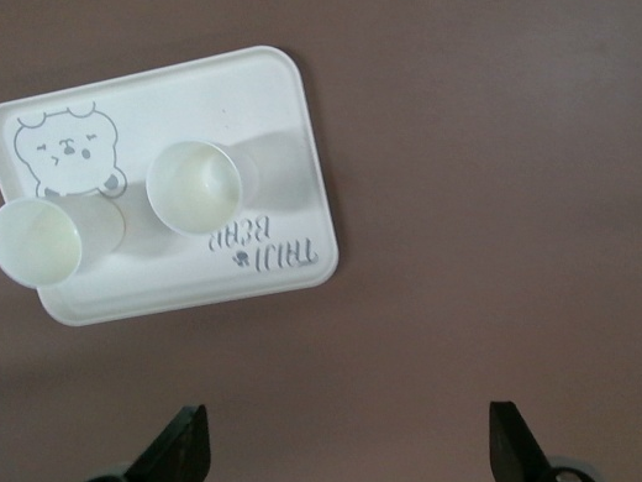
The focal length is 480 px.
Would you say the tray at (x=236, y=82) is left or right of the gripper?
Should be left.
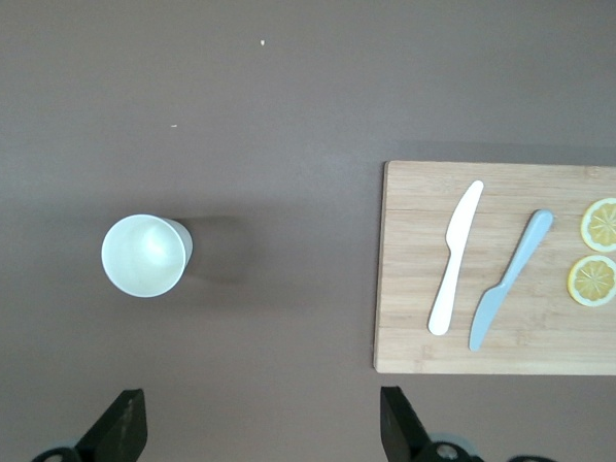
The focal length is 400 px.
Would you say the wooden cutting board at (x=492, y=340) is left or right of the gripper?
Should be right.
